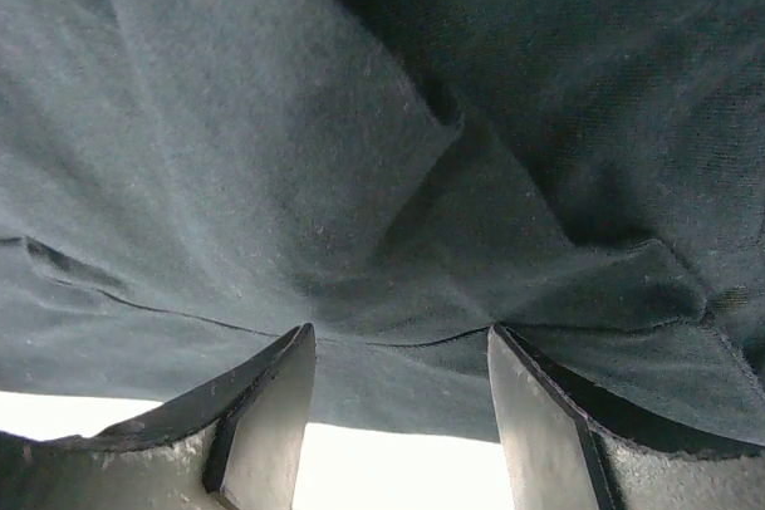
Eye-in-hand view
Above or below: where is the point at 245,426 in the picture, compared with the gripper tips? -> In the picture, the point at 245,426 is below the gripper tips.
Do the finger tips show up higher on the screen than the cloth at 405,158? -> No.
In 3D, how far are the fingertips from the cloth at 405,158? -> That's about 6.4 cm.
